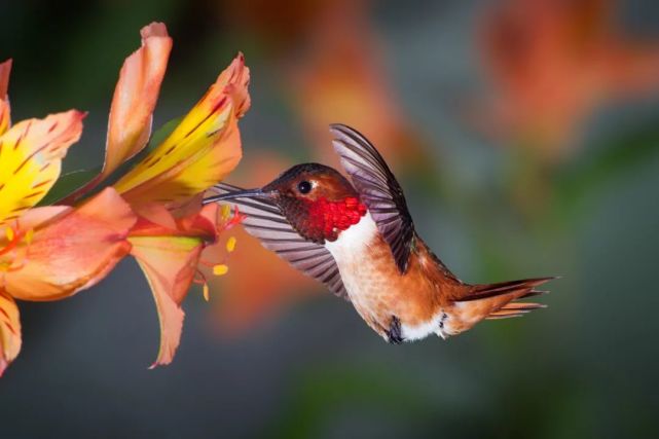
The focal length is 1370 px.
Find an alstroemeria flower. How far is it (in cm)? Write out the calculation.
Location: (170, 171)
Edge pixels: (163, 26), (167, 362)
Span in the image = √((167 - 163)² + (362 - 26)²) = 336 px
True span ≈ 7.7 cm
Depth = focal length · true span / span in the image = 1370 · 7.7 / 336 = 31.4 cm
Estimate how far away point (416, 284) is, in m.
0.390
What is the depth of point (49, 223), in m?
0.288
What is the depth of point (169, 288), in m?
0.309
